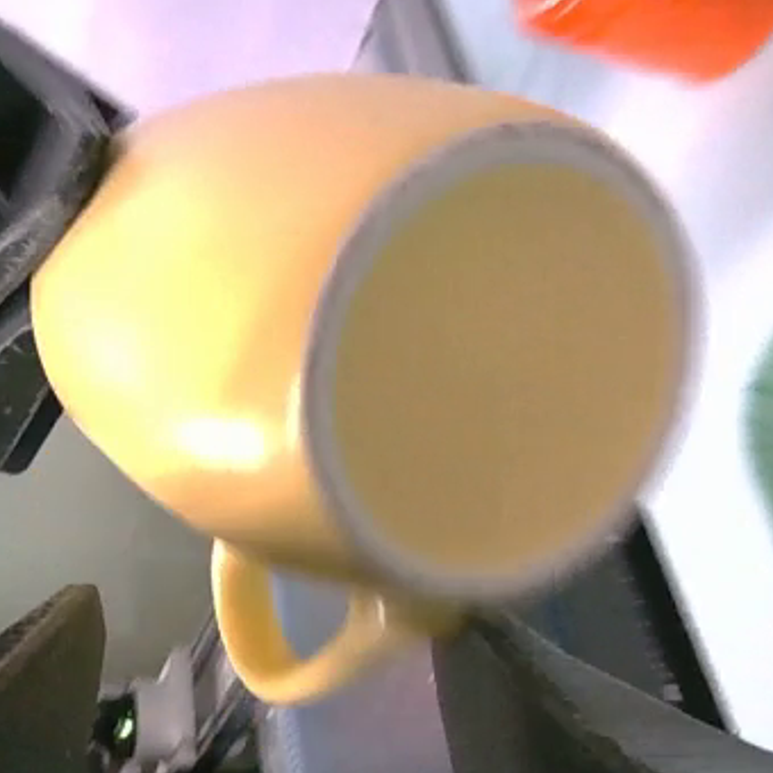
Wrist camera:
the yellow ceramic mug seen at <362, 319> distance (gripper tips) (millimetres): 65
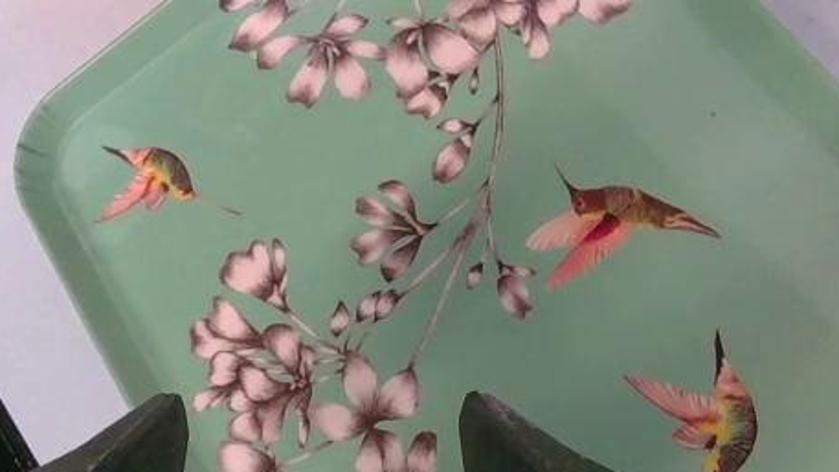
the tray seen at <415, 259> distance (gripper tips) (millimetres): 173
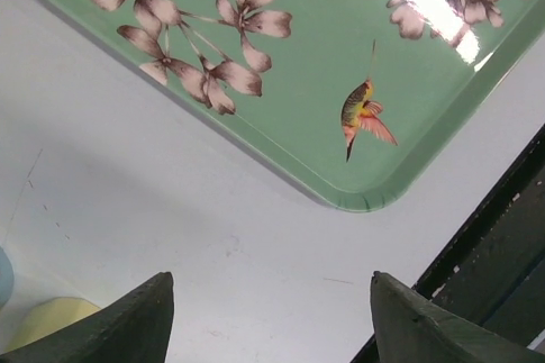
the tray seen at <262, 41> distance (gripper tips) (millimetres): 203
